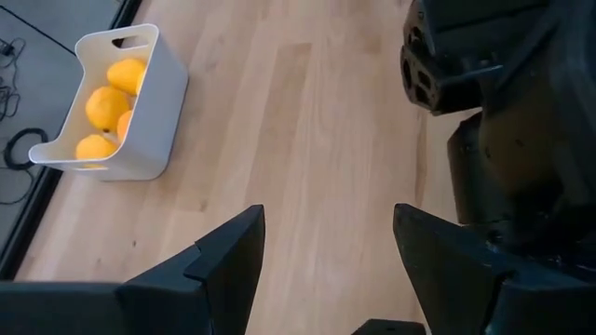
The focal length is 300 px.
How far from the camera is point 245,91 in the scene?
0.414m

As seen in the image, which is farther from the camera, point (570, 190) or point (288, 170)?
point (288, 170)

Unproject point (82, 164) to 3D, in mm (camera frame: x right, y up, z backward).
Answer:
(-249, 7, -341)

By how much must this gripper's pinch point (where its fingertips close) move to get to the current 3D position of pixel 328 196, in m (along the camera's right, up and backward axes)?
(0.020, -0.009, -0.219)

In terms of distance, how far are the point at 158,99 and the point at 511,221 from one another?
15.14 inches

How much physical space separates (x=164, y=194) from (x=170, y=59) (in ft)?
0.592

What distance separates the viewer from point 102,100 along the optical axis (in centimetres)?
40.9

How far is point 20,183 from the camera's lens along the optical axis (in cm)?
165.6

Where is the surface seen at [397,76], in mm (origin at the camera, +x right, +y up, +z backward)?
(117, 113, -364)

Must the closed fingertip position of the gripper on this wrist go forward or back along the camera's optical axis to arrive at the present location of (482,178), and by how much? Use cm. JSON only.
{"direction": "forward", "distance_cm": 3.7}

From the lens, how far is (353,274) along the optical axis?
0.961ft

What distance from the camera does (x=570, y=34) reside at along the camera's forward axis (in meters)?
0.082

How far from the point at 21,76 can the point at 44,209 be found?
2342 millimetres

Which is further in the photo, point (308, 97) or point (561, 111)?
point (308, 97)

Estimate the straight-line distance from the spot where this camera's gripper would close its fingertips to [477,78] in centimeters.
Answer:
9.6

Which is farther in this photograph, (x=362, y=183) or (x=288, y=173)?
(x=288, y=173)

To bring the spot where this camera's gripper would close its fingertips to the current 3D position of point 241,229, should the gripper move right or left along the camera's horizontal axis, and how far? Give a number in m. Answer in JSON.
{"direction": "left", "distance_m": 0.026}

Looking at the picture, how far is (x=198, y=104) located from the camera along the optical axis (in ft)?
1.399

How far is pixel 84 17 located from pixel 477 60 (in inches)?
109.24

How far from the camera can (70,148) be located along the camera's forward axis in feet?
1.294

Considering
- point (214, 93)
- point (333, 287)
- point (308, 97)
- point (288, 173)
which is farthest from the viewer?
point (214, 93)

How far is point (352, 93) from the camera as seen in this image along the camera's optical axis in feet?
1.217

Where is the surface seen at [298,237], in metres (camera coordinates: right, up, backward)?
(-0.002, -0.071, -0.320)

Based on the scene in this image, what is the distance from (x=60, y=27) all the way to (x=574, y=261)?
115.80 inches

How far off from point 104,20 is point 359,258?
8.229ft

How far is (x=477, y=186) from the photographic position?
14.8cm

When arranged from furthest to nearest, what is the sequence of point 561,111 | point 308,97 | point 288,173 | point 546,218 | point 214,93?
1. point 214,93
2. point 308,97
3. point 288,173
4. point 546,218
5. point 561,111
